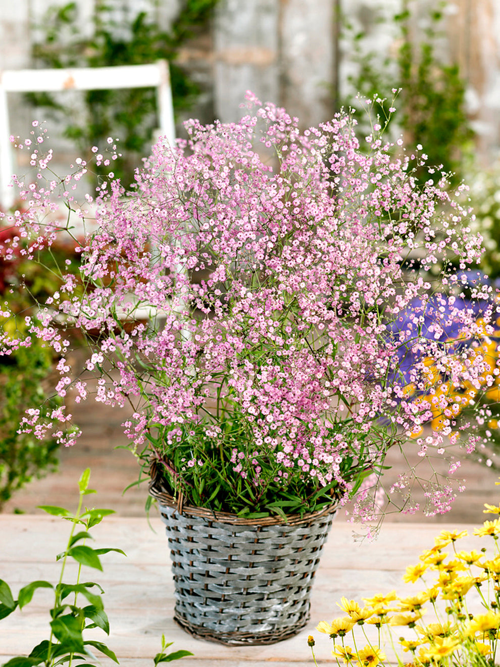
- Using depth, how far is the woven basket rim near (227,516) from the wicker basket near (241,571)?
[A] 14 centimetres
[B] 28 centimetres
[C] 7 centimetres
[D] 4 centimetres
- C
- Range to point (212,555)?
[A] 128 centimetres
[B] 192 centimetres
[C] 287 centimetres
- A
- distance camera the wicker basket near (241,571)
[A] 128 centimetres
[B] 75 centimetres
[C] 219 centimetres
- A
- The woven basket rim near (227,516) — depth?
[A] 32 centimetres
[B] 126 centimetres
[C] 63 centimetres
- B
- What distance separates point (306,494) from the camera?
[A] 212 centimetres
[B] 130 centimetres
- B
